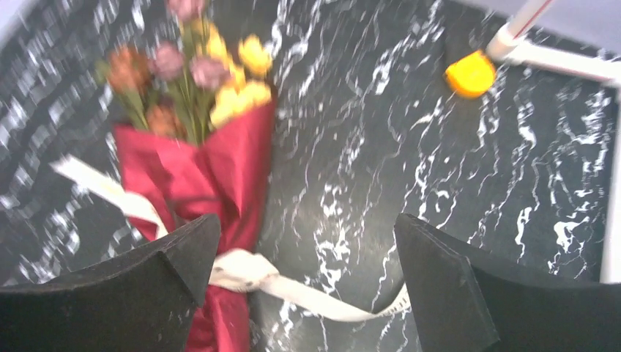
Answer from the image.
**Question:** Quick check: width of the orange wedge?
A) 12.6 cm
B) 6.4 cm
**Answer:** B) 6.4 cm

